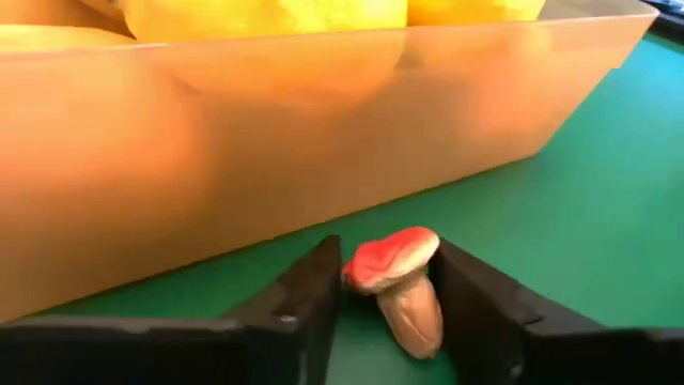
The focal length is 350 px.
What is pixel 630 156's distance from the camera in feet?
0.594

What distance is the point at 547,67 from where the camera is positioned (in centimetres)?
11.3

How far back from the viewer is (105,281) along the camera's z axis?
88 millimetres

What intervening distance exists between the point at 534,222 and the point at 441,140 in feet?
0.180

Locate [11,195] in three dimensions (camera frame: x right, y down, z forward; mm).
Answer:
(-59, 0, 61)

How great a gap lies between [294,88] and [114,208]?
46mm

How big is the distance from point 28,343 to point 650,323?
0.493 ft

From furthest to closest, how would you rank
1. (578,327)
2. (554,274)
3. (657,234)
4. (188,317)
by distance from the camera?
(657,234) → (554,274) → (188,317) → (578,327)

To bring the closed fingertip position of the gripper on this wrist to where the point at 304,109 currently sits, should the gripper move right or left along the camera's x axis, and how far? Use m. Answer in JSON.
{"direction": "left", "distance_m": 0.019}

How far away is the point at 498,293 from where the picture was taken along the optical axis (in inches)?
2.75

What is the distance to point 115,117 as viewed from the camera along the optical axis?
6.0cm

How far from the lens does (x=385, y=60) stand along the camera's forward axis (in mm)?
78

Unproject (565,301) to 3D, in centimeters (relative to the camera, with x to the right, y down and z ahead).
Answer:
(7.1, 3.4, 11.0)

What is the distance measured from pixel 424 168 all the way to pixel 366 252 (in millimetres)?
45

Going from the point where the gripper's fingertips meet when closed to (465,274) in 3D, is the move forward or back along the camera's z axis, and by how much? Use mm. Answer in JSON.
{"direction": "back", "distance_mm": 30}

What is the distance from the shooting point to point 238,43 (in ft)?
0.199

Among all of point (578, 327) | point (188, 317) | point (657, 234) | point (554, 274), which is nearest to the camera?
point (578, 327)

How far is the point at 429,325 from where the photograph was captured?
8.7 centimetres

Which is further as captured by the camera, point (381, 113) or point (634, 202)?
point (634, 202)

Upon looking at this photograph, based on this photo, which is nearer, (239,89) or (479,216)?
(239,89)

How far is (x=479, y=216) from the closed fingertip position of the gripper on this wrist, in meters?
0.049

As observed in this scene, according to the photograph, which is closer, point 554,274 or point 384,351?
point 384,351

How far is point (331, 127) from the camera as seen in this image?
0.284ft

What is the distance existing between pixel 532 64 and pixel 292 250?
0.314 feet

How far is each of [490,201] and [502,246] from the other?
23 mm

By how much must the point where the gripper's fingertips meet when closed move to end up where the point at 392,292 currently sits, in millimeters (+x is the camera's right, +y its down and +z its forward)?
(2, 6, -20)

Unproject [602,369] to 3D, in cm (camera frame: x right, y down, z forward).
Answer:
(3.2, 2.2, 4.2)
